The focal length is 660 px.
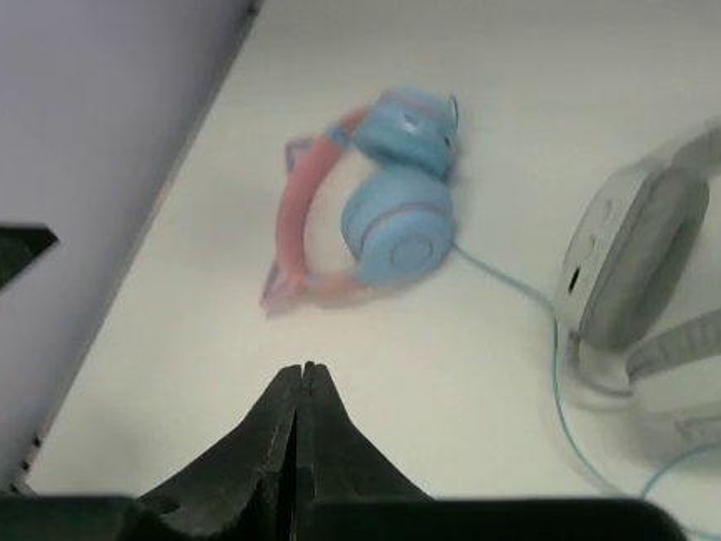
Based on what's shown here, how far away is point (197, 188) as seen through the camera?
0.740 m

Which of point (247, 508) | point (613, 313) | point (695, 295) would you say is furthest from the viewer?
point (695, 295)

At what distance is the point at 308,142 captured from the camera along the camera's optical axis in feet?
2.181

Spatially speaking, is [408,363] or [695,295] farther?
[408,363]

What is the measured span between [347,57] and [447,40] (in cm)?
11.7

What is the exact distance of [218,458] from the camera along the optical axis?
0.298ft

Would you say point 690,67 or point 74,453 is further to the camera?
point 74,453

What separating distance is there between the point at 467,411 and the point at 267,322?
0.710 feet

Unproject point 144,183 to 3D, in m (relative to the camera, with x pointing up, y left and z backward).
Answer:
(0.109, 0.273, -0.821)

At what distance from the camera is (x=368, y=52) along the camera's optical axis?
26.54 inches

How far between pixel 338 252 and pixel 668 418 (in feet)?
1.059

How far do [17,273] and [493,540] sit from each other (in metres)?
0.315

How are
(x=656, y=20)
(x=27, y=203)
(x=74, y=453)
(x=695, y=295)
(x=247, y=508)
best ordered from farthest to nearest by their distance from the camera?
1. (x=27, y=203)
2. (x=74, y=453)
3. (x=656, y=20)
4. (x=695, y=295)
5. (x=247, y=508)

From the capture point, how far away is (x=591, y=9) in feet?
1.792

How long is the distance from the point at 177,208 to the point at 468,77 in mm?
356

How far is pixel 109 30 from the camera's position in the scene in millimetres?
757

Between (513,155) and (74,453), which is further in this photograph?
(74,453)

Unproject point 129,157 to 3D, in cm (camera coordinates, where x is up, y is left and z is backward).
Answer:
(13.9, 28.5, -80.0)

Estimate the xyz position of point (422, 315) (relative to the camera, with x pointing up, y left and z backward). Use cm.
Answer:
(-3.5, -4.7, -51.3)

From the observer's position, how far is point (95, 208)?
0.780 meters

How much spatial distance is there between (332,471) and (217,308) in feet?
1.881

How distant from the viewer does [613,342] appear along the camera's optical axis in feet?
1.216

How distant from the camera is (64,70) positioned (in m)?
0.725
